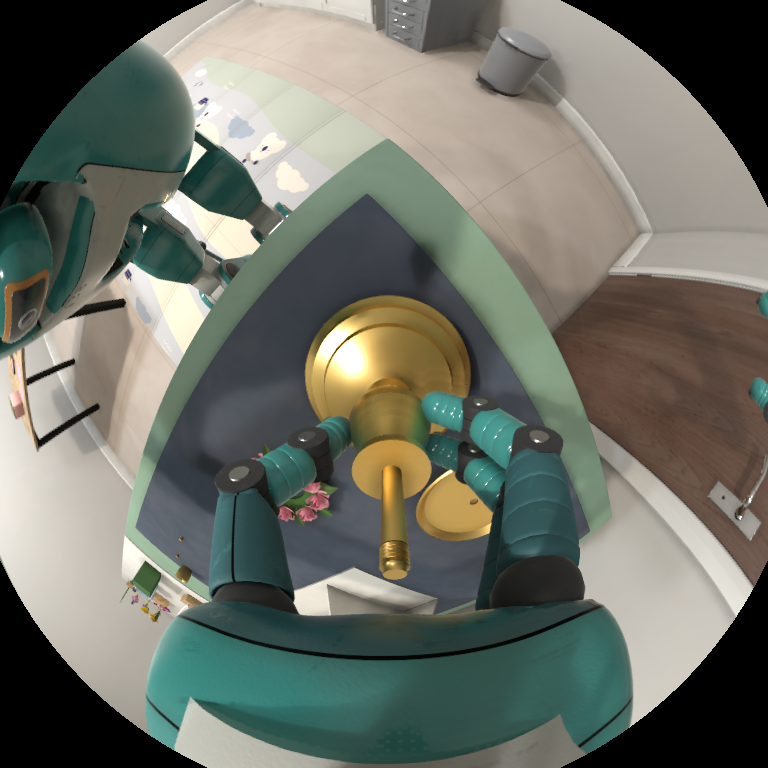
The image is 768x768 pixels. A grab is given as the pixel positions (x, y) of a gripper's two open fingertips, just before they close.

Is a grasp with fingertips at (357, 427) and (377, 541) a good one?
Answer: Yes

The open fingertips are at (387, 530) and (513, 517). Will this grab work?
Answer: No

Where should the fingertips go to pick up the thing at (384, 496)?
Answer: [[347, 495], [438, 492]]

